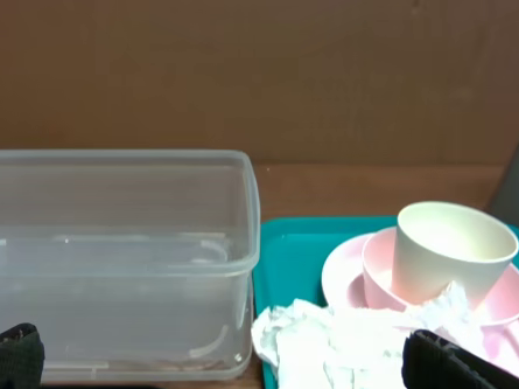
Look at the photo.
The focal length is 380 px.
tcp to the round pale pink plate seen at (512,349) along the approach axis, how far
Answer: 13.9 centimeters.
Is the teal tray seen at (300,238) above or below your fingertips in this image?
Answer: Above.
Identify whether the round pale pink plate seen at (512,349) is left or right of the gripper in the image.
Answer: Right.
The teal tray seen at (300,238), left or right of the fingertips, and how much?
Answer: Right by 8.4 centimeters.
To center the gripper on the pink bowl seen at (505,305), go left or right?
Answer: Right.
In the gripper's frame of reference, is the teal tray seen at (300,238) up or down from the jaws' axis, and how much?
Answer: Down by 14.2 centimeters.
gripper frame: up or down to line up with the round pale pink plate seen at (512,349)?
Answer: Down.
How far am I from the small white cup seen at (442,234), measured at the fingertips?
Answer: 26.6 centimeters.
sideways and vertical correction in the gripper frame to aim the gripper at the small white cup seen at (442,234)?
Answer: Right by 17.2 centimeters, down by 7.5 centimeters.
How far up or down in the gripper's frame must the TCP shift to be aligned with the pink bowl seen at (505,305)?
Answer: Down by 11.8 centimeters.
